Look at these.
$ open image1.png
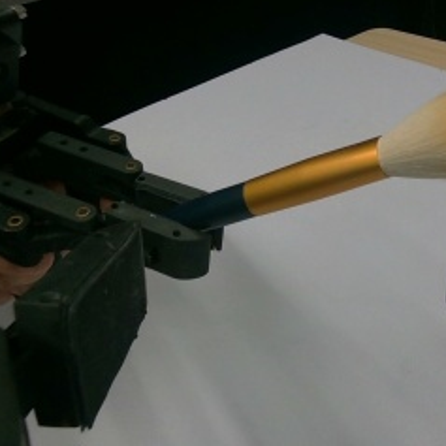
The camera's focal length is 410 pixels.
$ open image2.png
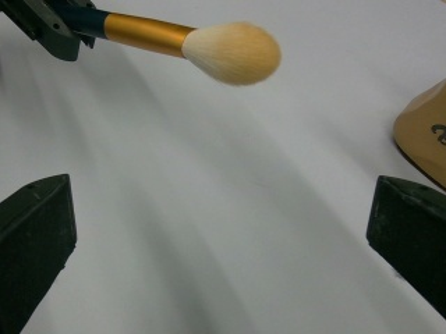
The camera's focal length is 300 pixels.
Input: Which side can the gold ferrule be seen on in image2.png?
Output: Left
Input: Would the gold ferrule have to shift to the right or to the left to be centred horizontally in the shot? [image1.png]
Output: Left
